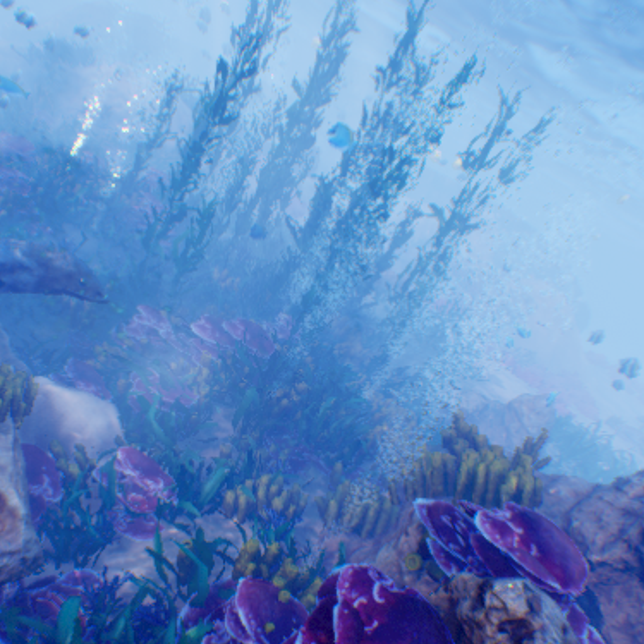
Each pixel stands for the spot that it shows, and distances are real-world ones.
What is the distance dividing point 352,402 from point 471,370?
11.8m

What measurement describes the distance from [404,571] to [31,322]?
8989mm

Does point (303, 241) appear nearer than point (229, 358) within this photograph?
No

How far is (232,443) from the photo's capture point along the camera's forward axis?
8.81 m

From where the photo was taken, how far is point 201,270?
598 inches

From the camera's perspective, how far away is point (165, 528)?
705 centimetres

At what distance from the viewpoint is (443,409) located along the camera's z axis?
675 inches

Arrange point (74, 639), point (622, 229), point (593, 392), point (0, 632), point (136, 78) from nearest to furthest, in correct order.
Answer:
point (74, 639), point (0, 632), point (136, 78), point (593, 392), point (622, 229)

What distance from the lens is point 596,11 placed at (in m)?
21.3

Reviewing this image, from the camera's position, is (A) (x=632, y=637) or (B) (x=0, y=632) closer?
(B) (x=0, y=632)

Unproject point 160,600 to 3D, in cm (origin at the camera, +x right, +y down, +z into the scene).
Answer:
(-176, 304, 553)

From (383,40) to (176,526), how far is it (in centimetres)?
4571

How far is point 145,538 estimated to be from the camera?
6757 mm

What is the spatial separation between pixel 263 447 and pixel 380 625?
239 inches

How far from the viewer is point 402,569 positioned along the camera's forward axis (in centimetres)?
546

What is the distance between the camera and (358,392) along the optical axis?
12398mm

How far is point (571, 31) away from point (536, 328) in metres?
14.4

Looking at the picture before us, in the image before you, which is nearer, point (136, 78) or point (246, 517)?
point (246, 517)

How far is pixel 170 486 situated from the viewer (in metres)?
6.93

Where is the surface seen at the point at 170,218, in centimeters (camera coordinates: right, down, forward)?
(-327, -213, 1164)

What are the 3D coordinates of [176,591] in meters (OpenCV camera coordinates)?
(-1.56, 2.89, 5.45)

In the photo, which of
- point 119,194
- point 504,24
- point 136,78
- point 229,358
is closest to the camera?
point 229,358

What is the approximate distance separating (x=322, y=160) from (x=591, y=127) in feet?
62.8
